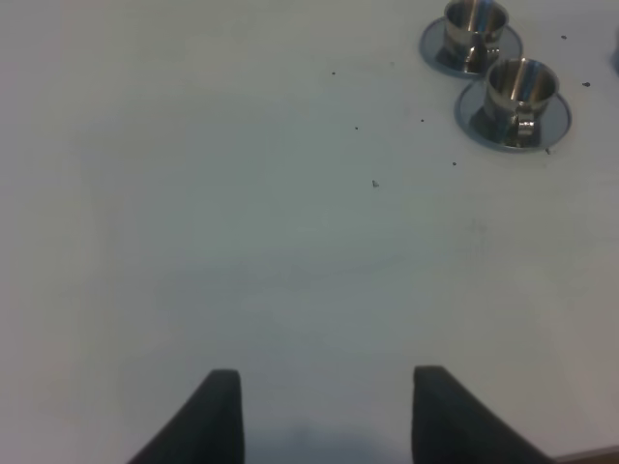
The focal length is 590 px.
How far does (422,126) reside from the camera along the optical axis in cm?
54.7

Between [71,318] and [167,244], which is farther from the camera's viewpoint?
[167,244]

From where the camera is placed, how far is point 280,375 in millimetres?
390

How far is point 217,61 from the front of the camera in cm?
61.7

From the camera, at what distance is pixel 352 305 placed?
42.3cm

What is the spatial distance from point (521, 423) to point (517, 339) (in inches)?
2.33

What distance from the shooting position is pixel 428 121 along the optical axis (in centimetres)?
55.0

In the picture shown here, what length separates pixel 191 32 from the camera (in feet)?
2.140

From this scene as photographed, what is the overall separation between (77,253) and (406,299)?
25.4cm

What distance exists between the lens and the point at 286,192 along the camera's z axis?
1.626ft

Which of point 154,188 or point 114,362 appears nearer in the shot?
point 114,362

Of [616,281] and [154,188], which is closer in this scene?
[616,281]

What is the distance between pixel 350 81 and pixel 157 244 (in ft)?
0.854

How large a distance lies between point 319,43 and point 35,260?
361mm

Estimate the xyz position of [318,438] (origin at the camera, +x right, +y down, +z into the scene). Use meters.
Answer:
(0.006, 0.129, 0.363)

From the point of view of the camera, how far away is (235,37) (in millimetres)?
645

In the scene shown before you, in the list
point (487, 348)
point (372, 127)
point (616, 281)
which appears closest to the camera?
point (487, 348)

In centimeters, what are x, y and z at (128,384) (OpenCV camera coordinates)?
(-11.8, 10.2, 38.9)

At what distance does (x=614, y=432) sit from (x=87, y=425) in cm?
32.6

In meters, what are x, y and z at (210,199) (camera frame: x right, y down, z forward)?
(-0.082, -0.024, 0.493)

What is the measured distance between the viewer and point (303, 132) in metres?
0.544

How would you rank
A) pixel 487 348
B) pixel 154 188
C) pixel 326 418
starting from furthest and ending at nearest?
pixel 154 188
pixel 487 348
pixel 326 418

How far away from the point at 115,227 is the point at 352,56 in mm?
305
